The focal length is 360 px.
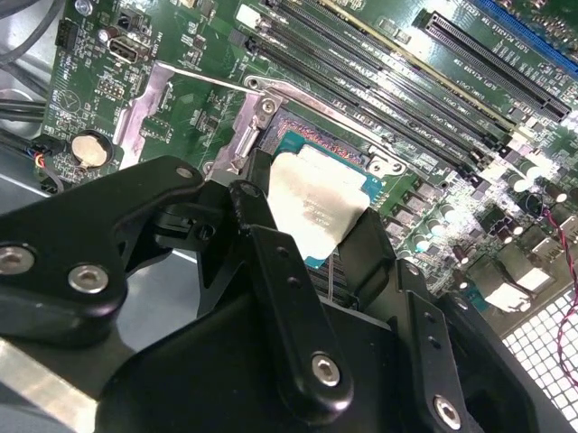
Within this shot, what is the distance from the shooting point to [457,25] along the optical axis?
0.542ft

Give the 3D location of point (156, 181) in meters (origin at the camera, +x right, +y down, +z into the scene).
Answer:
(-0.034, -0.009, 0.094)

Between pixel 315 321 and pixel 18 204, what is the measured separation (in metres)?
0.214

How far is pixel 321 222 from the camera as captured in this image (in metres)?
0.148

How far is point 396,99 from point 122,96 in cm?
14.8

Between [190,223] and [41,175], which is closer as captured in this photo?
[190,223]

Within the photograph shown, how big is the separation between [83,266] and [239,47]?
0.150 meters

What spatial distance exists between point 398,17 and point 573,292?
18.2 centimetres

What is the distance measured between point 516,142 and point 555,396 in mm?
137

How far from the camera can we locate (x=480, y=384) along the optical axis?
0.095 m

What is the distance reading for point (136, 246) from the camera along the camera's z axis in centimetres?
9.6

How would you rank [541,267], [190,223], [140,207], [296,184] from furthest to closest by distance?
[541,267] > [296,184] > [190,223] > [140,207]

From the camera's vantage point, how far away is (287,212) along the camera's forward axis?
14.5 cm

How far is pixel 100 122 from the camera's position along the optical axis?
202 millimetres

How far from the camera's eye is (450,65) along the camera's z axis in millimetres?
179

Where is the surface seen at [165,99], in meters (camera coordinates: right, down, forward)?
(-0.067, -0.063, 0.195)

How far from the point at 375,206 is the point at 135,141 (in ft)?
0.466

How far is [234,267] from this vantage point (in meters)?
0.091

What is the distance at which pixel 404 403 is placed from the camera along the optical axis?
2.77 inches

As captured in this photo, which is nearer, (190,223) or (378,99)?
(190,223)

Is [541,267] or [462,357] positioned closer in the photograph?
[462,357]

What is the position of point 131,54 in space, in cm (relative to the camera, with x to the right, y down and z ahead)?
(-7.6, -7.7, 17.1)

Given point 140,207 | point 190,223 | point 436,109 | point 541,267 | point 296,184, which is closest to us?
point 140,207
